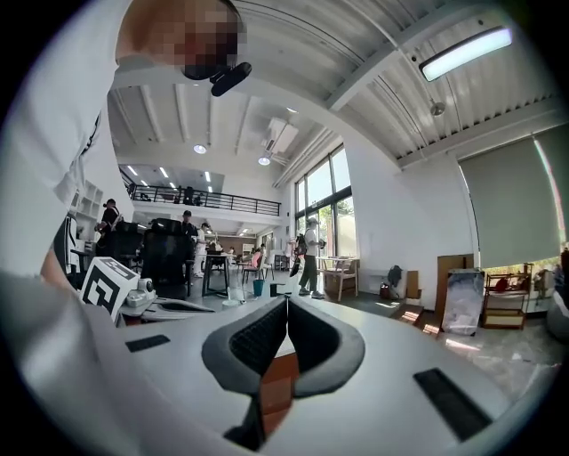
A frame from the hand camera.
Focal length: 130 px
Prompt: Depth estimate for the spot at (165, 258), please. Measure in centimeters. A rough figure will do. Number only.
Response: 120

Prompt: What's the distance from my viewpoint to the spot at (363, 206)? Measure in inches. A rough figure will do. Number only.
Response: 121

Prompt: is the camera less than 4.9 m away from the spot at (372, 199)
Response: Yes.

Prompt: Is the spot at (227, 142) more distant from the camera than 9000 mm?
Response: No.

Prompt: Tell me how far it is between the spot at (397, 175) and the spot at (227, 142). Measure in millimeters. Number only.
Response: 7658

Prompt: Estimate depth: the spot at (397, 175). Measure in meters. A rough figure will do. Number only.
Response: 2.29

